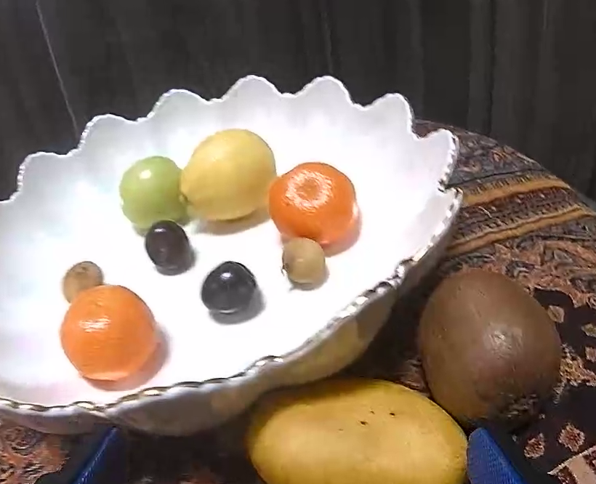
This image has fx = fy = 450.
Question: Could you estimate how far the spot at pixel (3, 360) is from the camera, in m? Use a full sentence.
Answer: From where the picture was taken, the spot at pixel (3, 360) is about 0.171 m away.

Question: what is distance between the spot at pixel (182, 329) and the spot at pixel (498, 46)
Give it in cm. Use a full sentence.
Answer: A string stretched from the spot at pixel (182, 329) to the spot at pixel (498, 46) would measure 40.0 cm.

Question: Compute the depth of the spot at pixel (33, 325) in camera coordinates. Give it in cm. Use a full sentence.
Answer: In this image, the depth of the spot at pixel (33, 325) is roughly 21.5 cm.

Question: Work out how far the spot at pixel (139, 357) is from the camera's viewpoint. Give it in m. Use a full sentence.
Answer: The camera sees the spot at pixel (139, 357) at a depth of 0.183 m.

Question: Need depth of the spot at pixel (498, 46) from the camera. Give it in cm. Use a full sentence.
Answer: The spot at pixel (498, 46) is at a depth of 39.4 cm.

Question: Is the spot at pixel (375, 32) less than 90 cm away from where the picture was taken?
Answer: yes

